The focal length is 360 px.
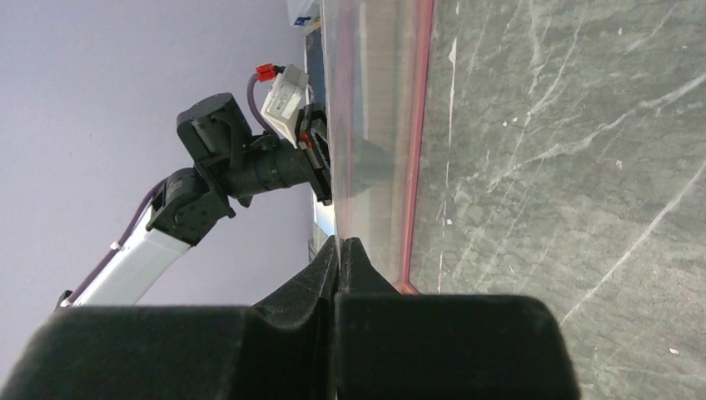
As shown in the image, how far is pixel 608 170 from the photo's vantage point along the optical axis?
220 millimetres

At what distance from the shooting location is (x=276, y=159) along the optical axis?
40.7 centimetres

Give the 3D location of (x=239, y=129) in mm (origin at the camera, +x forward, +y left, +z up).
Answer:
(390, 130, 74)

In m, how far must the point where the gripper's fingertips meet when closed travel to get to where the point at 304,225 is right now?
0.76

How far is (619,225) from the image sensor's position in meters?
0.22

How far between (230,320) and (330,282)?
6.2 centimetres

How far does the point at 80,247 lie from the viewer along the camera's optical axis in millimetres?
722

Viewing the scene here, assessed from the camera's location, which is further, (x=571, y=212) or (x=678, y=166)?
(x=571, y=212)

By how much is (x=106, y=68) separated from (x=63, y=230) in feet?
1.07

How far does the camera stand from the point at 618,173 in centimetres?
21.4

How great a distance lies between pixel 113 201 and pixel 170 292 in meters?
0.23

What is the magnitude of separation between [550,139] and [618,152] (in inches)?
1.84

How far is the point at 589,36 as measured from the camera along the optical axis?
219mm

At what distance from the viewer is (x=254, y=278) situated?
0.88 metres

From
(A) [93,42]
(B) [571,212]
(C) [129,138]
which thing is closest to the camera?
(B) [571,212]

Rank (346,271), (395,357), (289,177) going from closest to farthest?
(395,357), (346,271), (289,177)

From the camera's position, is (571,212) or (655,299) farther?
(571,212)

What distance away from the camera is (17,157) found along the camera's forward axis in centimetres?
64.3

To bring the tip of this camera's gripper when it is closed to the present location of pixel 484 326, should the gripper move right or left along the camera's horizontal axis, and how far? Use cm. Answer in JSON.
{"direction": "right", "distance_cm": 1.7}

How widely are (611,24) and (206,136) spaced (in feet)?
1.16

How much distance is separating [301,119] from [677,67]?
304 mm

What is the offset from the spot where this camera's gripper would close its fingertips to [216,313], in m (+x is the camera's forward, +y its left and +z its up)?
(-0.116, 0.007, 0.008)

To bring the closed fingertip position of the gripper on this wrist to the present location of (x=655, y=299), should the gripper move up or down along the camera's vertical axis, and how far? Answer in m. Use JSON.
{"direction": "down", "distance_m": 0.039}

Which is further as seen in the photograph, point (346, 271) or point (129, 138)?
point (129, 138)

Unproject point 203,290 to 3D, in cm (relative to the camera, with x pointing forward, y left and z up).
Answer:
(84.2, 36.5, -21.5)

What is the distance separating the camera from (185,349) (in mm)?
31

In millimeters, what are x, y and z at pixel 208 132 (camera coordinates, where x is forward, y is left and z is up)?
(375, 157, 68)
